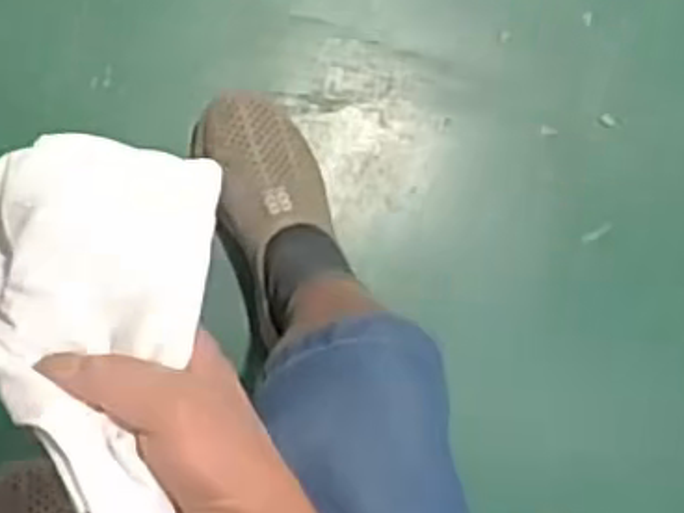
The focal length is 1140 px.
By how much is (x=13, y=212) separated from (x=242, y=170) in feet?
1.597

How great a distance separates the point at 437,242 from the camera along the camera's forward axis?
3.349 feet

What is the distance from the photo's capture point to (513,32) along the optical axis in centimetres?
104.0

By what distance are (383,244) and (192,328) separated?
57.4 cm

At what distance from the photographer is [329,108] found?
101.3cm

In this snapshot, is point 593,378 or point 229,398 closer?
point 229,398

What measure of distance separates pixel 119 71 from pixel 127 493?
0.628 m

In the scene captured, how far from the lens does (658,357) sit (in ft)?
3.344

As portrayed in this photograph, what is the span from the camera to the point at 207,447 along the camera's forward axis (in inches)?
16.98

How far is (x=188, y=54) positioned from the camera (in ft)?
3.292

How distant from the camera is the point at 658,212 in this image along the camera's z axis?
40.53 inches

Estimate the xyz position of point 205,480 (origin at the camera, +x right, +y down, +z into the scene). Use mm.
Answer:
(-52, 85, 432)

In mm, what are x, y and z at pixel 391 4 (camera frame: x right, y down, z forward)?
(44, -227, 1027)

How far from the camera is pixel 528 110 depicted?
40.70 inches

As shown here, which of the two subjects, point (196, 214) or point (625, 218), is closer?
point (196, 214)

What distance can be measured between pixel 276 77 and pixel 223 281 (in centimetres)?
18.9

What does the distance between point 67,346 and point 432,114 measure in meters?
0.622

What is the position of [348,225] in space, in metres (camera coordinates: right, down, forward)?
(0.005, -0.028, 1.015)

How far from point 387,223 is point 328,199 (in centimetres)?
5.8

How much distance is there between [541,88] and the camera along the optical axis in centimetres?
103.1
